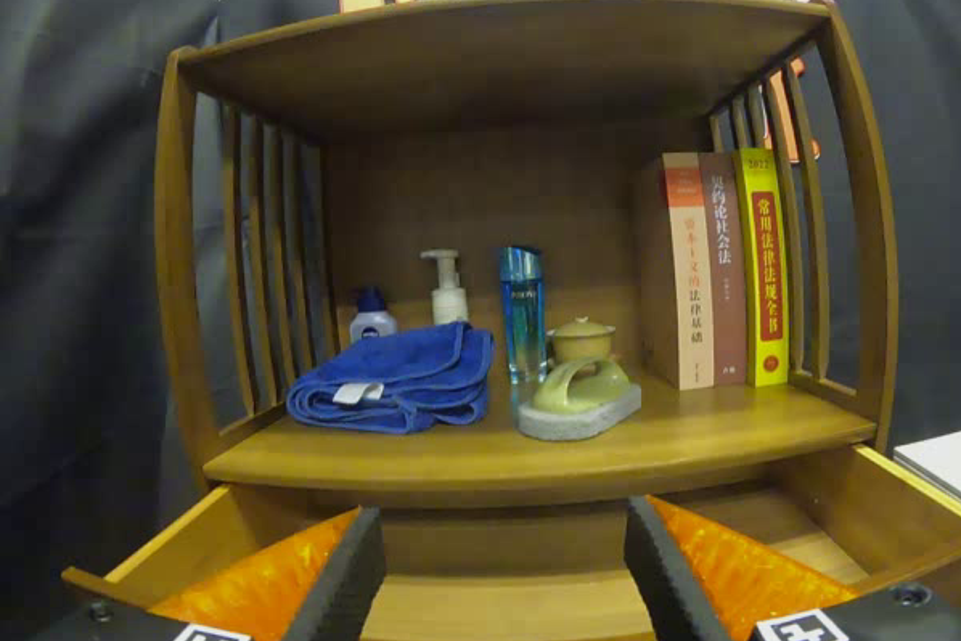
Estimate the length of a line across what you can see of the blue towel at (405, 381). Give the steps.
True size ≈ 20.3 cm
Opposite edges: (287, 400), (489, 368)
Size in pixels = sqrt((489 - 287)^2 + (400 - 368)^2) = 205 px
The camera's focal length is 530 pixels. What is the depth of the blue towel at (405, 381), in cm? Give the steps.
Distance = focal length * true size / size in pixels = 530 * 20.3 / 205 = 52.5 cm
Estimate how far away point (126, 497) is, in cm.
72.2
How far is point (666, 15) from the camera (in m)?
0.36
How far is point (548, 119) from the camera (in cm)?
66.2
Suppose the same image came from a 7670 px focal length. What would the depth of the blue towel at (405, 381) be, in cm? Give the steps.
Distance = focal length * true size / size in pixels = 7670 * 20.3 / 205 = 759.5 cm
